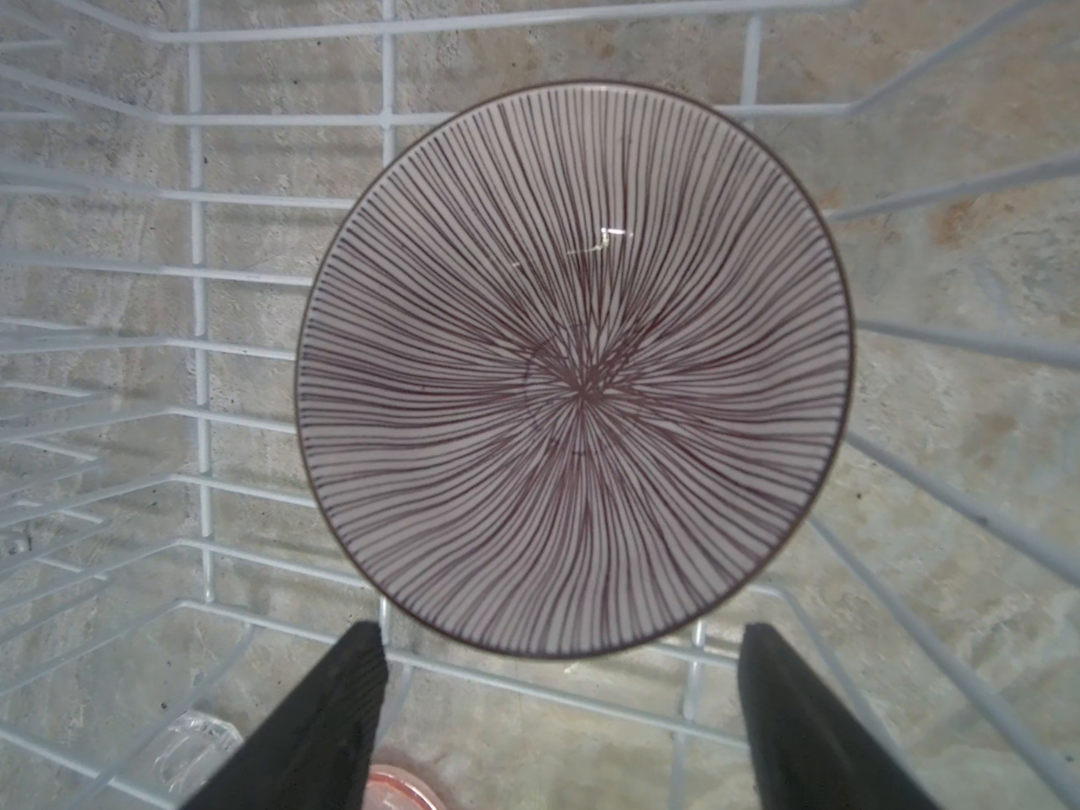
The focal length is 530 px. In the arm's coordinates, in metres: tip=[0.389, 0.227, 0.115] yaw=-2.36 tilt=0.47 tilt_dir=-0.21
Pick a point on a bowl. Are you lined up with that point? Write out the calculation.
Bowl: at (574, 369)
Where the gripper would land: (630, 479)
Gap right in the picture ≈ -0.010 m
Gap up in the picture ≈ 0.042 m
Picture right, in the arm's axes = (cos(yaw), sin(yaw)) = (cos(-2.36), sin(-2.36)) = (-0.710, -0.704)
Picture up, in the arm's axes = (-sin(yaw), cos(yaw)) = (0.704, -0.710)
Move = gap right × picture right + gap up × picture up = -0.010 × (-0.710, -0.704) + 0.042 × (0.704, -0.710) = (0.037, -0.023) m
New position = tip + move = (0.389, 0.227) + (0.037, -0.023) = (0.426, 0.204) m
Distance to move = √(0.037² + (-0.023)²) = 0.044 m
Lined up (within 0.02 m)? 0.044 ≥ 0.02, so no
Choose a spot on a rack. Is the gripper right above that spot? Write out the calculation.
Rack: at (198, 207)
Where the gripper would land: (630, 479)
Gap right in the picture ≈ -0.181 m
Gap up in the picture ≈ 0.098 m
Picture right, in the arm's axes = (cos(yaw), sin(yaw)) = (cos(-2.36), sin(-2.36)) = (-0.710, -0.704)
Picture up, in the arm's axes = (-sin(yaw), cos(yaw)) = (0.704, -0.710)
Move = gap right × picture right + gap up × picture up = -0.181 × (-0.710, -0.704) + 0.098 × (0.704, -0.710) = (0.198, 0.058) m
New position = tip + move = (0.389, 0.227) + (0.198, 0.058) = (0.587, 0.285) m
Distance to move = √(0.198² + 0.058²) = 0.206 m
Lined up (within 0.02 m)? 0.206 ≥ 0.02, so no
